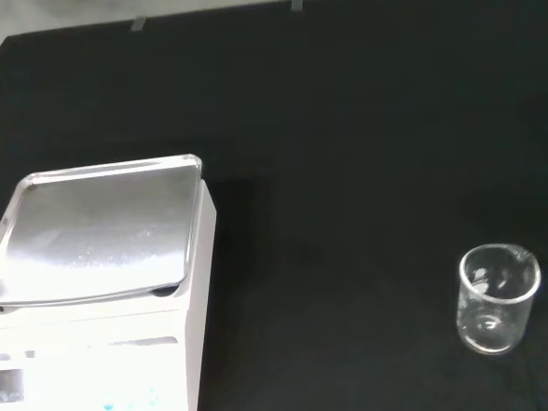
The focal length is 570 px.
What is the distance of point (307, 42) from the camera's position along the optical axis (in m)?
0.81

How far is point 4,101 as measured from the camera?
0.83 meters

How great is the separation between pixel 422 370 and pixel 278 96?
41.0cm

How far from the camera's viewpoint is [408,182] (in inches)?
23.14

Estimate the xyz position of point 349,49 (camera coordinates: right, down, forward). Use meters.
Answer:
(0.102, -0.213, 0.781)

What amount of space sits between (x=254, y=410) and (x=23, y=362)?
7.30 inches

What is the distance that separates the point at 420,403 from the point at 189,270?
0.21 metres

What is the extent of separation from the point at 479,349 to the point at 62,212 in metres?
0.38

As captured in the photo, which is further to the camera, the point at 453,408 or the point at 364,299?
the point at 364,299

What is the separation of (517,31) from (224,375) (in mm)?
585

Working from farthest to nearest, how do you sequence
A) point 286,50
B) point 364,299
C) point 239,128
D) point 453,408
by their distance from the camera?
1. point 286,50
2. point 239,128
3. point 364,299
4. point 453,408

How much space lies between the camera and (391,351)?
458 mm

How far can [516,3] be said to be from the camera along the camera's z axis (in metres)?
0.80

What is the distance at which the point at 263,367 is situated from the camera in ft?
1.53

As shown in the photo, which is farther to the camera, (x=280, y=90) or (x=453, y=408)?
(x=280, y=90)

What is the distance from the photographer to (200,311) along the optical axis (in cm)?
49.0

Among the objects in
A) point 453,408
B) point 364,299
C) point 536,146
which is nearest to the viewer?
point 453,408

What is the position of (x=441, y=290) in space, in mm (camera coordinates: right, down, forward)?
(144, 73, 491)

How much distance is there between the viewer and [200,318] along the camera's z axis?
0.49m

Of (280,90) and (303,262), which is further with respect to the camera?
(280,90)

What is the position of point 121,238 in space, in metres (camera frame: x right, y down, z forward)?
(-0.133, 0.029, 0.499)

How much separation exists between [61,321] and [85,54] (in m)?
0.55

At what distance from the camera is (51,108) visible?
2.609 feet
